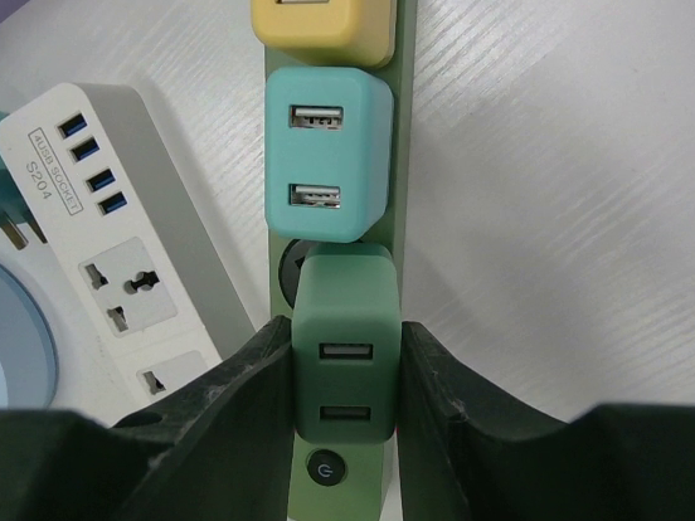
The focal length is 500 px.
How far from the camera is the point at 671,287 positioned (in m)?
0.175

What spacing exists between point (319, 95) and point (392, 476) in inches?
7.01

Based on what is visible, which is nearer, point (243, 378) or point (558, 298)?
point (243, 378)

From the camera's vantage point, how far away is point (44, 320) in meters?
0.246

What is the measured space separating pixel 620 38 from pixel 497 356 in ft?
0.397

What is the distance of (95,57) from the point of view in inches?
7.98

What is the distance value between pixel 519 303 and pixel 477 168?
55mm

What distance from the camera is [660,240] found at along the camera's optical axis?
6.75 inches

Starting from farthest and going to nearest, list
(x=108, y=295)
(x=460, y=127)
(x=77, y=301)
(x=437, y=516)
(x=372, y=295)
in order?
(x=77, y=301)
(x=108, y=295)
(x=460, y=127)
(x=372, y=295)
(x=437, y=516)

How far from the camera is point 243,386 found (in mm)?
86

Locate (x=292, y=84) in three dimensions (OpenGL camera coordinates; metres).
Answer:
(-0.012, 0.039, -0.110)

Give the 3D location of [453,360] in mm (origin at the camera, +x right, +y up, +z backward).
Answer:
(22, -21, -103)

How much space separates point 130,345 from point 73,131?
3.35 inches

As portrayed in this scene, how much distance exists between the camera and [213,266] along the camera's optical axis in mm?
208

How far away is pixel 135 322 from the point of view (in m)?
0.198

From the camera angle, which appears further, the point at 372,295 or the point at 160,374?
the point at 160,374

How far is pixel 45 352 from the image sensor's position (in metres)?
0.244

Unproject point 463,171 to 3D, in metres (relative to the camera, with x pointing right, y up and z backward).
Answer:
(0.043, 0.033, -0.181)

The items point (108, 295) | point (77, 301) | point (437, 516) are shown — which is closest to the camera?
point (437, 516)

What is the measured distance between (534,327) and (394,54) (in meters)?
0.114

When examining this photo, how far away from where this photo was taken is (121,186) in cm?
18.2

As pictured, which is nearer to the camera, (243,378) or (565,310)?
(243,378)

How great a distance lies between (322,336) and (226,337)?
0.323 ft
